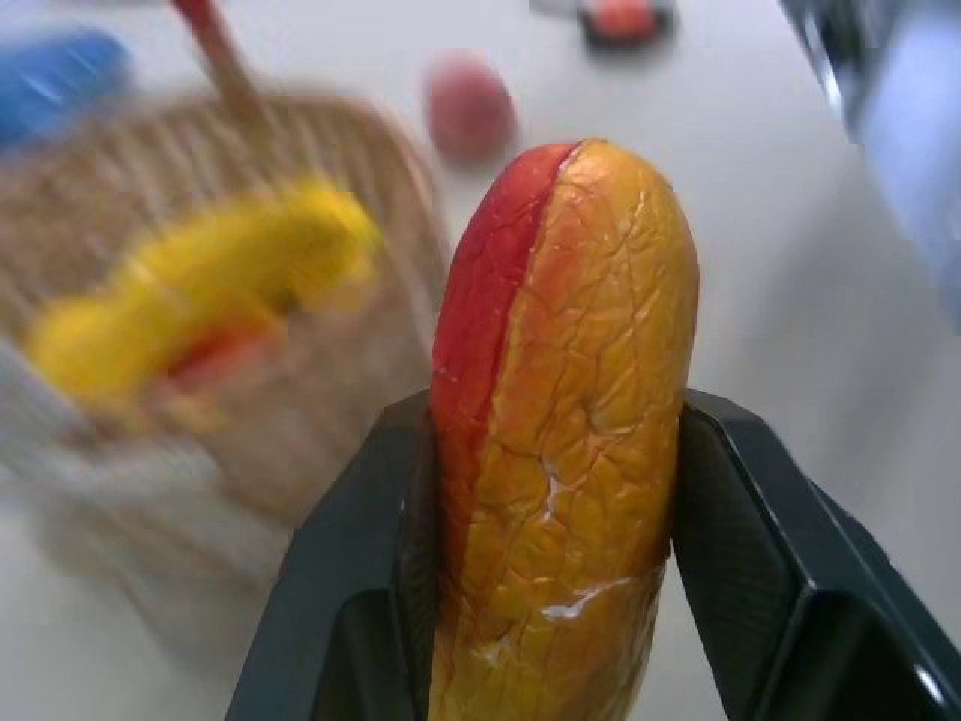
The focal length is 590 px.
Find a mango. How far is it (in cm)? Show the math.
Pixel: (559, 419)
Endpoints: (434, 420), (676, 449)
Apparent size = √((676 - 434)² + (449 - 420)²) = 244 px
Actual size ≈ 3.2 cm
Depth = focal length × actual size / apparent size = 590 × 3.2 / 244 = 7.7 cm
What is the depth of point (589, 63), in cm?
47.5
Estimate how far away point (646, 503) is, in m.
0.07
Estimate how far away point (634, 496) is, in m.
0.07
